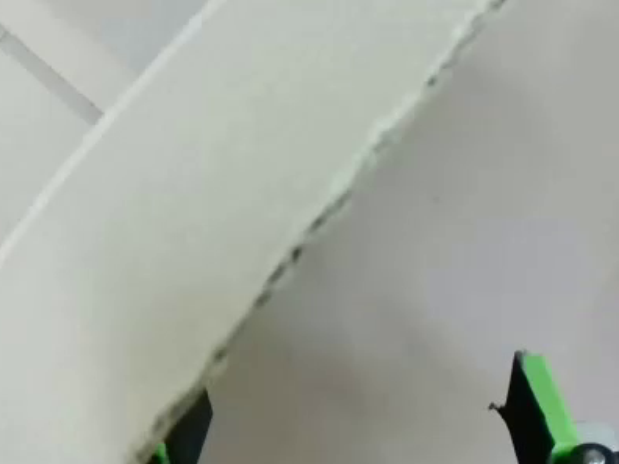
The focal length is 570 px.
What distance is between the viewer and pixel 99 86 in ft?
0.848

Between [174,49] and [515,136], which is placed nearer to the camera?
[174,49]

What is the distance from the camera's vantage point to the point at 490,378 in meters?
0.257

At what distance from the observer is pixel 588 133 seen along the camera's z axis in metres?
0.276

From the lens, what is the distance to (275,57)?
0.152m

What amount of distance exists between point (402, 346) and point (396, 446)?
0.049 m

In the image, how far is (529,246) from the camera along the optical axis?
10.48 inches

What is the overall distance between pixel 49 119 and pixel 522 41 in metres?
0.255

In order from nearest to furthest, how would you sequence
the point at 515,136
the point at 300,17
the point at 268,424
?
the point at 300,17, the point at 268,424, the point at 515,136

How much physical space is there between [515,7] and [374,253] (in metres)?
0.163

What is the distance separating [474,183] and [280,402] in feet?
0.462

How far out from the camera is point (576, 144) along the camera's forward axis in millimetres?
275

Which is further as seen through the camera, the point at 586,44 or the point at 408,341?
the point at 586,44

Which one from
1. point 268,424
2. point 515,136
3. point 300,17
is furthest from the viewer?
point 515,136

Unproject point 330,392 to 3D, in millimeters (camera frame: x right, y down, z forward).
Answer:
(9, 74, 251)

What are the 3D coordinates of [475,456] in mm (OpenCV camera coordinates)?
(81, 111, 251)

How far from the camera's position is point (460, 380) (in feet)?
0.838

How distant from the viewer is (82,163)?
6.14 inches

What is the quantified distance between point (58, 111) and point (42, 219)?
128mm

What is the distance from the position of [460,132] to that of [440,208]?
0.041 meters

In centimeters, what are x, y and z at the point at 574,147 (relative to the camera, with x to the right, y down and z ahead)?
(14.2, -4.4, 27.5)

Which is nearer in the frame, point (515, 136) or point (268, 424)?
point (268, 424)

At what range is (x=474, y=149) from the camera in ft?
0.886
